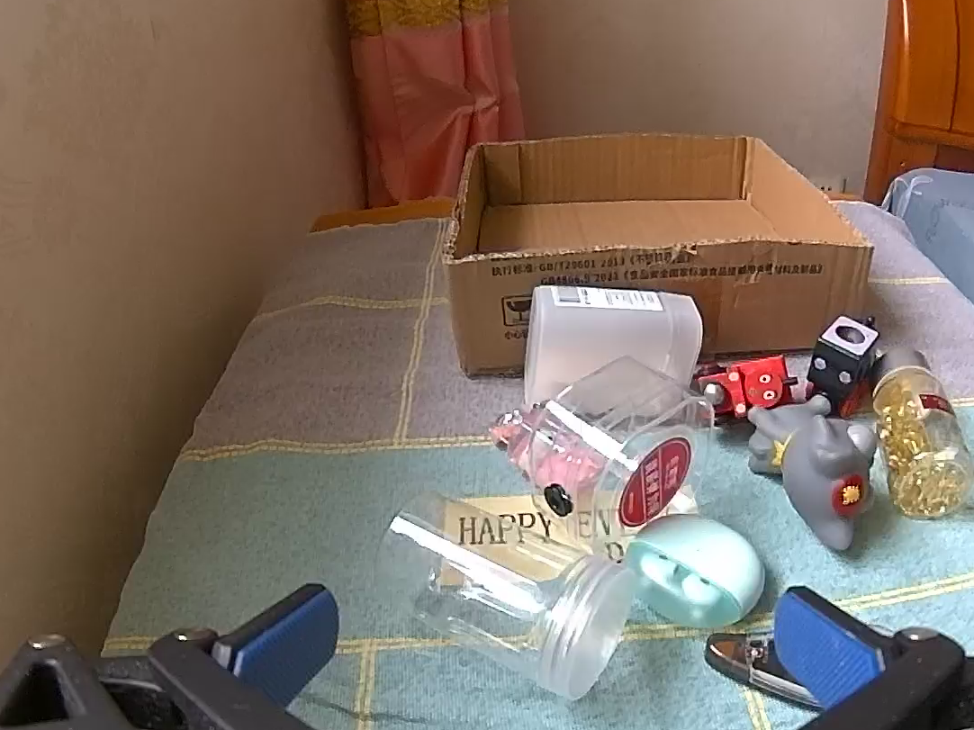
breadth of the mint green egg-shaped case: 5.8 cm
